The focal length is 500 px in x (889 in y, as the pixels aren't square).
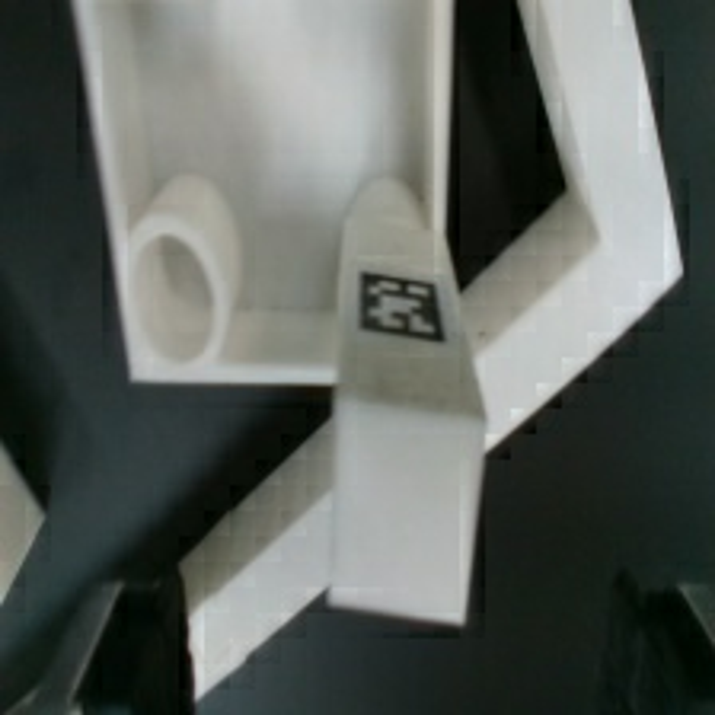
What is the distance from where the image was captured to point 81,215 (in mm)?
183

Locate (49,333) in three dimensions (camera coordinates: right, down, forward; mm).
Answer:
(-121, -4, 196)

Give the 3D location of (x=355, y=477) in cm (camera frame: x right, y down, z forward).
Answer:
(-0.1, 1.5, 10.4)

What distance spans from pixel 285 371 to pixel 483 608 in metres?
0.119

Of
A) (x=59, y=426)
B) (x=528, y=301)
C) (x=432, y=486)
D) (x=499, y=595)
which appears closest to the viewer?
(x=432, y=486)

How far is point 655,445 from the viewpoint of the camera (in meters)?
0.208

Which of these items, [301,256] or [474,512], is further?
[301,256]

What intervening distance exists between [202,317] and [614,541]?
18.0cm

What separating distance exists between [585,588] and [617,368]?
0.063 metres

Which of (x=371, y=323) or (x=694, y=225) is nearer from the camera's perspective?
(x=371, y=323)

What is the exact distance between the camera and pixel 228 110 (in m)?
0.172

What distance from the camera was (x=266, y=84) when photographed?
0.557 feet

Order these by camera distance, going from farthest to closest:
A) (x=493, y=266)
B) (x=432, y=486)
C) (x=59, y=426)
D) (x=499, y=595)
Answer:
(x=499, y=595), (x=59, y=426), (x=493, y=266), (x=432, y=486)

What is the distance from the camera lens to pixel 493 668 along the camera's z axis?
0.240m

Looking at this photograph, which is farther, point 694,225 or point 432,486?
point 694,225

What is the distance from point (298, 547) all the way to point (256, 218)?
0.070m

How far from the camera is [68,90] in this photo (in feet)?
0.564

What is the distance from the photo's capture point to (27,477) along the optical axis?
213 millimetres

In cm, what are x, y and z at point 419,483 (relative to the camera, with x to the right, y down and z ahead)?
(1.2, 1.5, 10.4)

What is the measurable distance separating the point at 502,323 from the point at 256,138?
91 millimetres

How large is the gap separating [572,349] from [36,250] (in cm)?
19.1

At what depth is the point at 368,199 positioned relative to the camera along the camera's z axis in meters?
0.175

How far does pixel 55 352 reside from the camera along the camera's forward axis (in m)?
0.198
